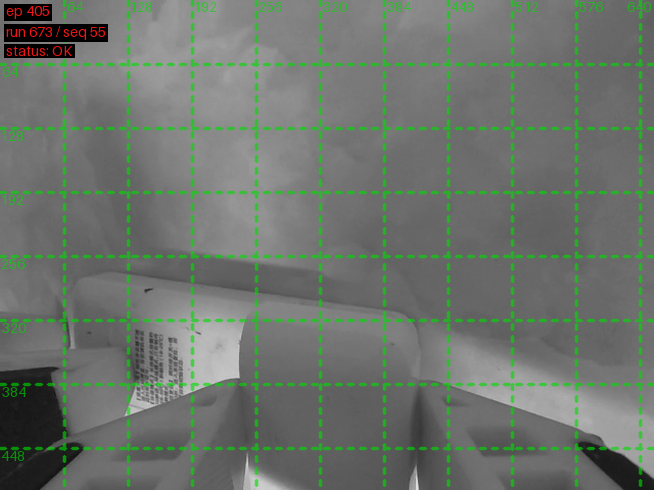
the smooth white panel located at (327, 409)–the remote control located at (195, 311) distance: 6.1 cm
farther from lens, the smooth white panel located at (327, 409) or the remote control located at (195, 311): the remote control
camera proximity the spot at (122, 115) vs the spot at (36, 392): the spot at (36, 392)
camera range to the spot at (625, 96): 9.8 cm
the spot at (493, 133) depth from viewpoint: 10.9 cm
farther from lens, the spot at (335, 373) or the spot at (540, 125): the spot at (540, 125)
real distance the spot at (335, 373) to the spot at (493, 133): 7.6 cm
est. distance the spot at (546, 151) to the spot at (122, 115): 15.0 cm
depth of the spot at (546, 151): 10.4 cm
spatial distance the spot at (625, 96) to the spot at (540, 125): 1.9 cm
